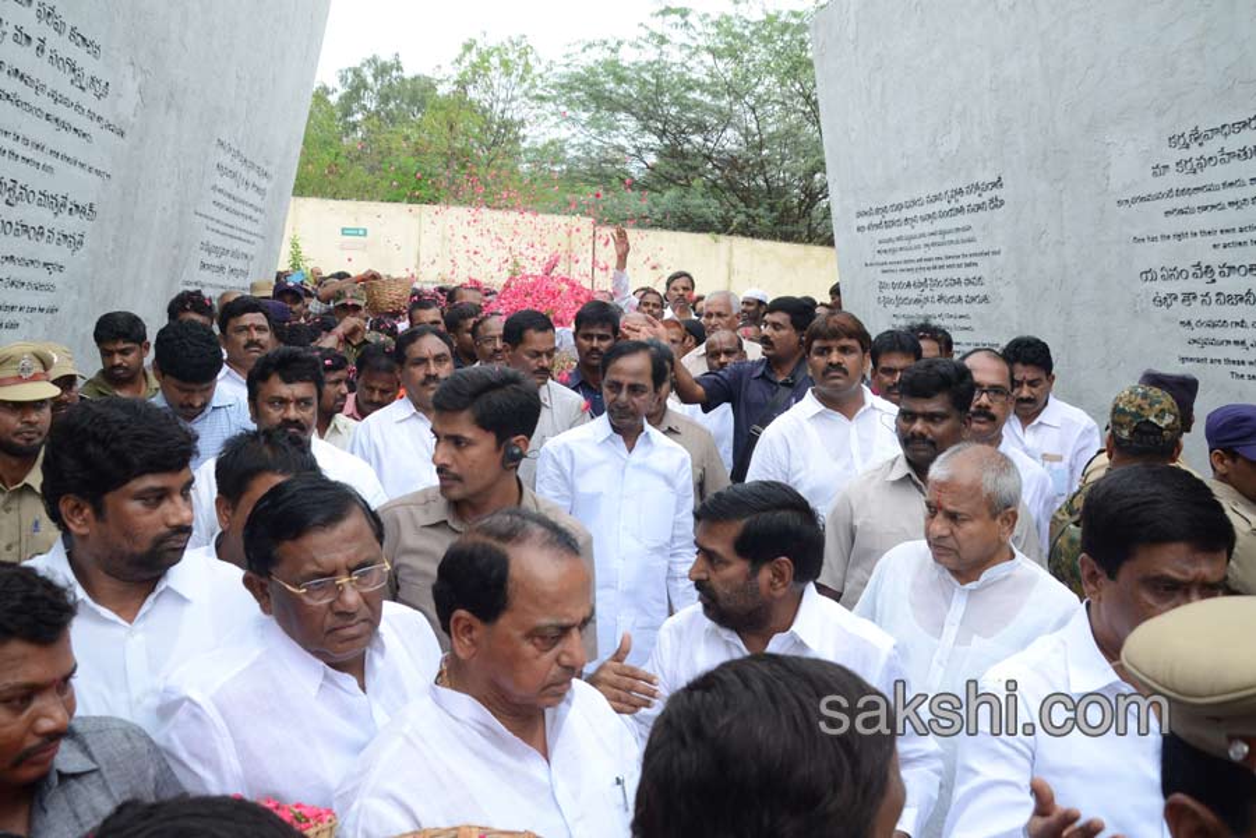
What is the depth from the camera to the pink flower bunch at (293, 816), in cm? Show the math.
Edge pixels: (258, 803), (336, 818)
True size across the line of sight ≈ 14.7 cm
Apparent size = √((336 - 258)² + (818 - 803)²) = 79 px
Focal length ≈ 1060 px
Distance from the camera = focal length · true size / apparent size = 1060 · 14.7 / 79 = 197.2 cm
